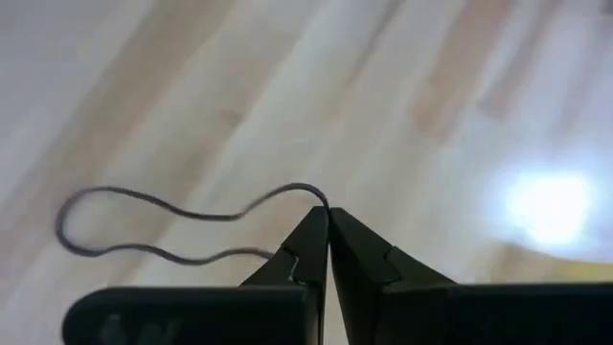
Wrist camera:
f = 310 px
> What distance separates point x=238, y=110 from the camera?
~18.4 centimeters
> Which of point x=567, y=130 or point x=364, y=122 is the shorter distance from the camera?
point x=364, y=122
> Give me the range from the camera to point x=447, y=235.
~22.6 centimeters
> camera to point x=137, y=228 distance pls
~16.4 centimeters
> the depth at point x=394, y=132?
~21.6 centimeters
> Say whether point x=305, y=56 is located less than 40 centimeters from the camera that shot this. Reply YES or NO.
YES
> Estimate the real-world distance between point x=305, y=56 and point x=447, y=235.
~16.1 centimeters
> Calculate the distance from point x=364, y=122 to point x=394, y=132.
~2.4 centimeters
